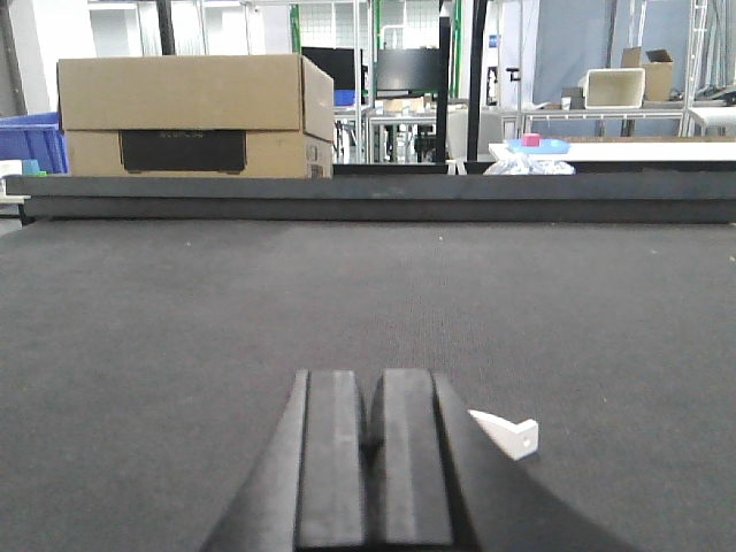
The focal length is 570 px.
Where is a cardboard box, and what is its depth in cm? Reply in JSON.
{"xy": [167, 115], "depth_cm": 103.0}
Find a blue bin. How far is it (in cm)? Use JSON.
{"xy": [29, 137], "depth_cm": 166.2}
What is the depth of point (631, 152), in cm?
211.2
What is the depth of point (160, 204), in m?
1.055
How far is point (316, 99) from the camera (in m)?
1.080
